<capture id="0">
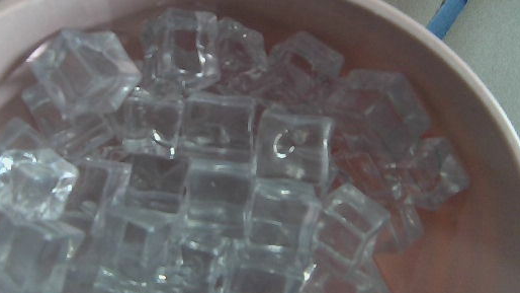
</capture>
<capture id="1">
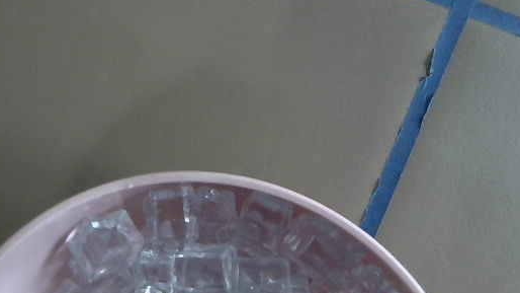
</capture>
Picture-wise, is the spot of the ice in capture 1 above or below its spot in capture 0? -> below
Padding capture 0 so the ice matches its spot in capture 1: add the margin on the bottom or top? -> top
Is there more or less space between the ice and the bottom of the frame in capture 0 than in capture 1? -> more
